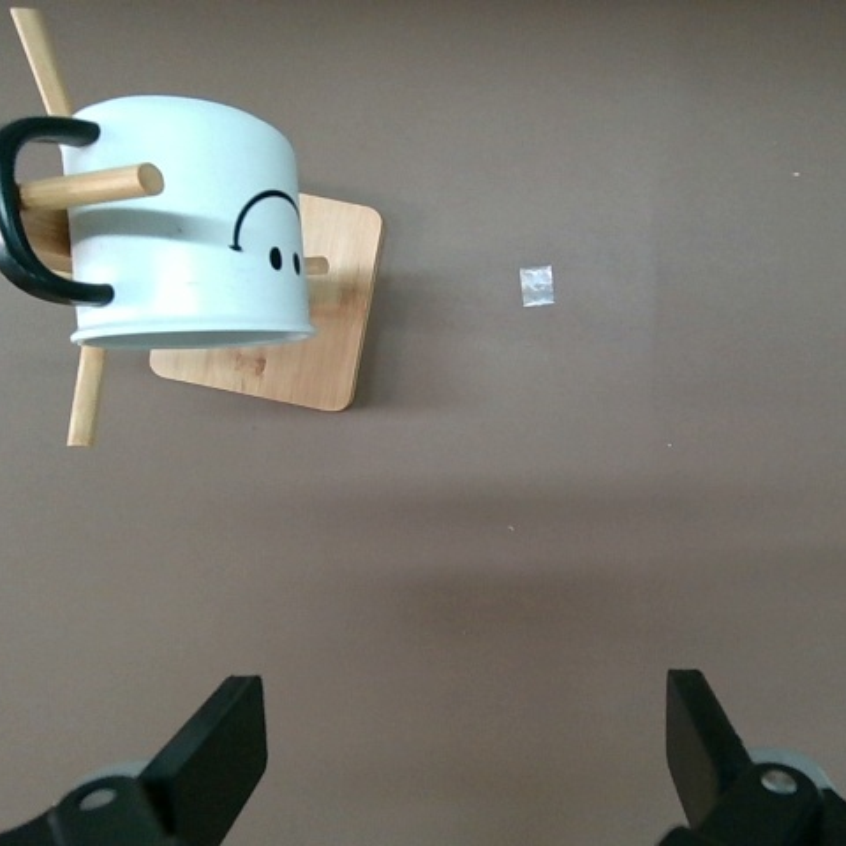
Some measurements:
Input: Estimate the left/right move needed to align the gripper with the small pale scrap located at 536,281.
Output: right: 2.8 cm
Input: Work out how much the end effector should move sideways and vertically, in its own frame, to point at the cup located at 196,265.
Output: left: 10.6 cm and up: 11.5 cm
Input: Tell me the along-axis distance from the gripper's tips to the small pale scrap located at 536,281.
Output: ~38.0 cm
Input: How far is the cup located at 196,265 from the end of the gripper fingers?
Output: ~18.3 cm
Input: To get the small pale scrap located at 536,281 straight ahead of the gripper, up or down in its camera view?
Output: up
